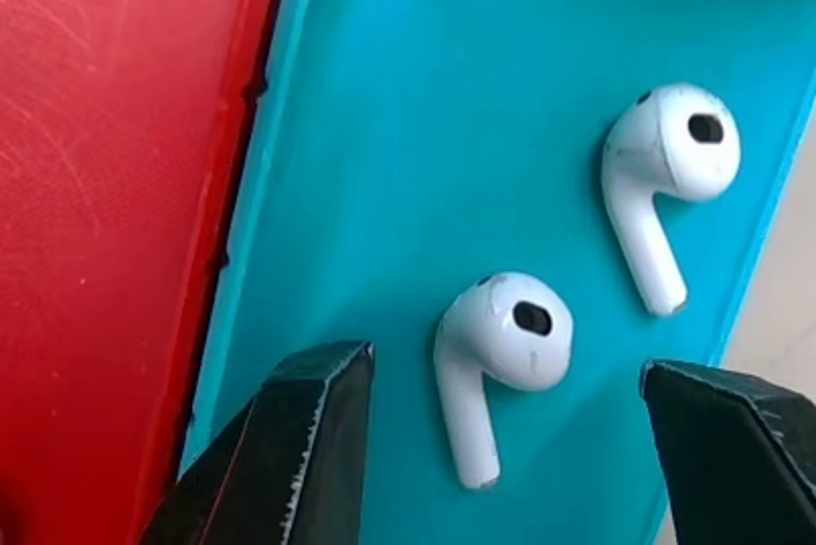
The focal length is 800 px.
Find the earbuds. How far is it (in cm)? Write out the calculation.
Position in the image: (499, 353)
Edges: (448, 430), (543, 284)
Span in pixels = √((543 - 448)² + (430 - 284)²) = 174 px
Physical span ≈ 2.3 cm
Depth = focal length · physical span / span in pixels = 800 · 2.3 / 174 = 10.6 cm
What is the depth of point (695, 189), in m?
0.10
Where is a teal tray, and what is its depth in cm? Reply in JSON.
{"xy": [478, 88], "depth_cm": 10.0}
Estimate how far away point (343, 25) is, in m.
0.09
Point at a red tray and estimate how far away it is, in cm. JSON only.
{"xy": [15, 148], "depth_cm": 9.1}
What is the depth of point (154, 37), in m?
0.09
